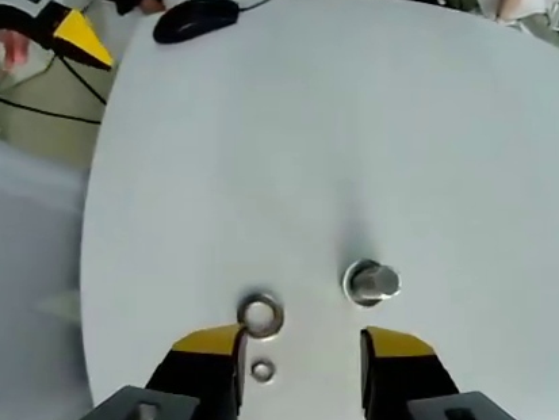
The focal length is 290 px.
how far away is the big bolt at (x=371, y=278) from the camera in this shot around 155 millimetres
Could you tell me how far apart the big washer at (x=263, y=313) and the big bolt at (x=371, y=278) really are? around 92 millimetres
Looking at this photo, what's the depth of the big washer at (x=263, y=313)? around 207 millimetres
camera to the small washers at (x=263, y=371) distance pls around 194 millimetres
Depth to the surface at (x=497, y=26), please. around 300 millimetres
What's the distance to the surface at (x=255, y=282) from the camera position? around 214 millimetres
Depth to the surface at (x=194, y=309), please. around 210 millimetres
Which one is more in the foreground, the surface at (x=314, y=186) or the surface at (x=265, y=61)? the surface at (x=314, y=186)
